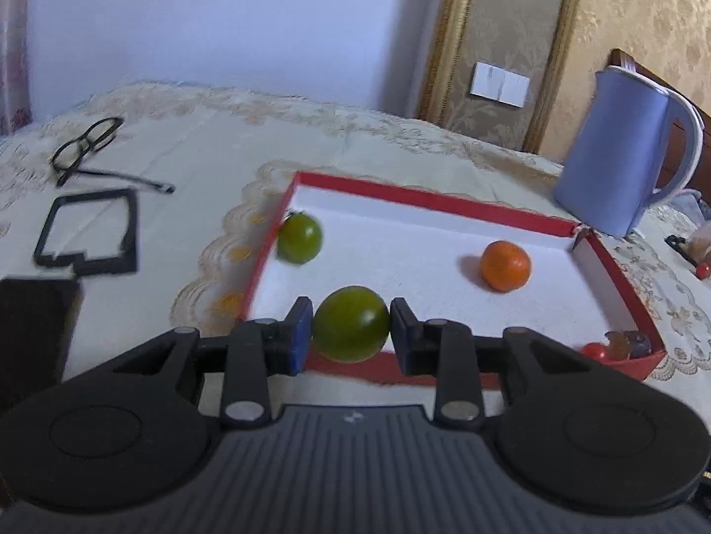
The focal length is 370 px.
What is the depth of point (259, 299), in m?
0.228
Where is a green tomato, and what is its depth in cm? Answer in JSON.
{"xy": [351, 324], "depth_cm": 13.4}
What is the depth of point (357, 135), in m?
0.539
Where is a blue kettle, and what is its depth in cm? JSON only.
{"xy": [625, 161], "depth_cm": 39.7}
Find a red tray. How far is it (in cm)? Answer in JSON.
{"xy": [433, 195], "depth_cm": 34.2}
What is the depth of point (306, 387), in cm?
18.4
